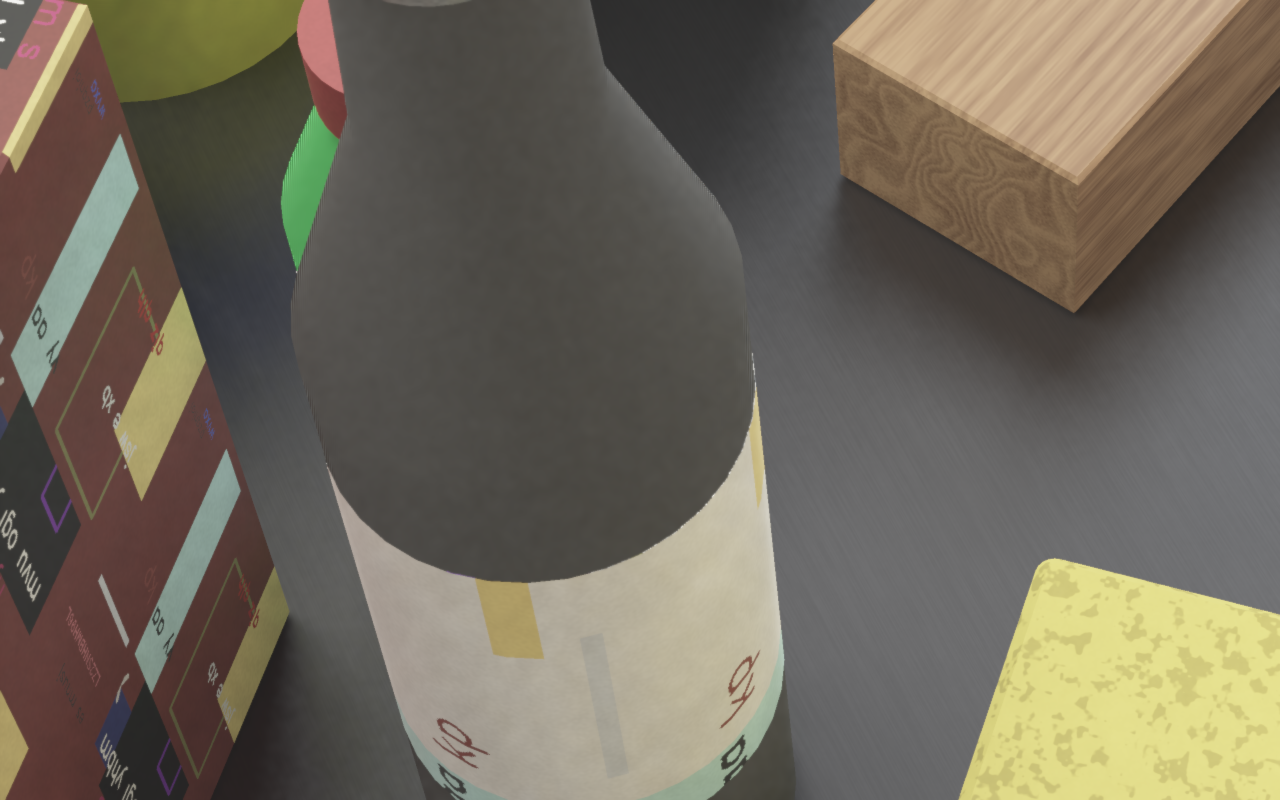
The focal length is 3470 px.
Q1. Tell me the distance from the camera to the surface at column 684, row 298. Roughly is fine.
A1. 437 millimetres

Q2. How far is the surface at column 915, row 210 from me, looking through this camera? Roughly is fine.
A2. 625 millimetres

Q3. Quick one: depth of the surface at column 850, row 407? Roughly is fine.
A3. 606 millimetres

